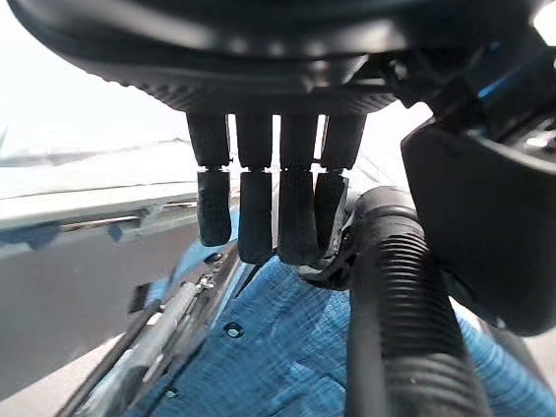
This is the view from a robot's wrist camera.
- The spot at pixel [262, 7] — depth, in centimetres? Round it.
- The distance from the camera to the spot at pixel [262, 7] is 5 cm.
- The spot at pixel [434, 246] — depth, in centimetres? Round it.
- The distance from the camera to the spot at pixel [434, 246] is 8 cm.
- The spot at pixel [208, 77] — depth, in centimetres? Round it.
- The distance from the camera to the spot at pixel [208, 77] is 6 cm.
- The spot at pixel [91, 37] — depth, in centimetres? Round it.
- The distance from the camera to the spot at pixel [91, 37] is 5 cm.
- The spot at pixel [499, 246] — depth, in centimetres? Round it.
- The distance from the camera to the spot at pixel [499, 246] is 6 cm.
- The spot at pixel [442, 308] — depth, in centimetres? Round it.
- The distance from the camera to the spot at pixel [442, 308] is 7 cm.
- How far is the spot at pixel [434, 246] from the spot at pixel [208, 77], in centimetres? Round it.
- The distance separating the spot at pixel [434, 246] and the spot at pixel [208, 77] is roughly 7 cm.
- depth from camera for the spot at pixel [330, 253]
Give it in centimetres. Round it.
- From where the picture was taken, the spot at pixel [330, 253] is about 12 cm away.
